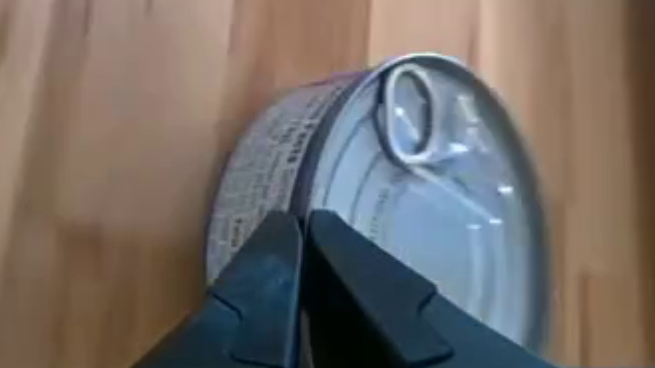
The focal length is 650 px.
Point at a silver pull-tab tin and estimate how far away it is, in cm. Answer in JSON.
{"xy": [425, 199], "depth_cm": 13.9}
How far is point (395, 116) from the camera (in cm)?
13.7
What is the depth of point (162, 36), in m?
0.16
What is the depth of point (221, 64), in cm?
16.5
